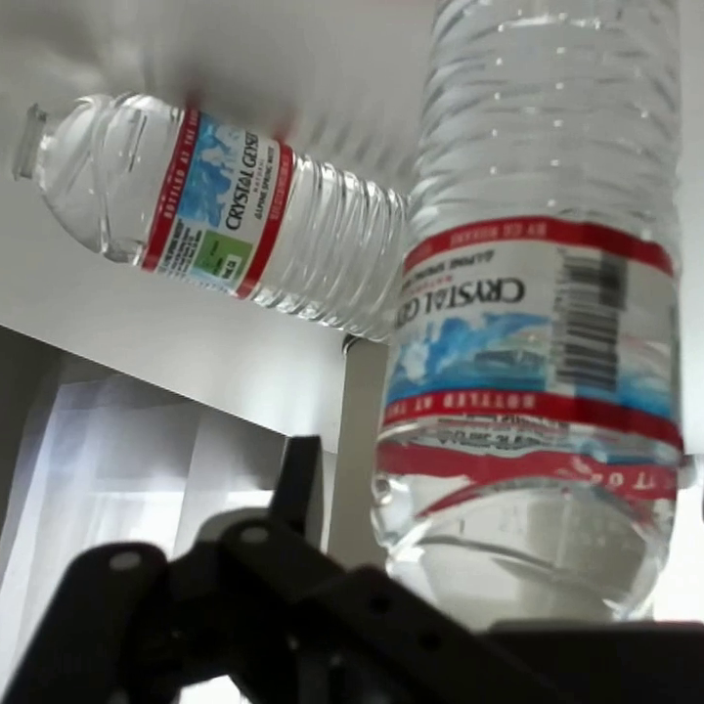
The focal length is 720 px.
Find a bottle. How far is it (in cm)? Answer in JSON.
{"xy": [533, 342], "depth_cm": 13.3}
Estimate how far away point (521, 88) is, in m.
0.155
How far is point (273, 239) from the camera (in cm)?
26.6
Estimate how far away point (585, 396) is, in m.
0.130
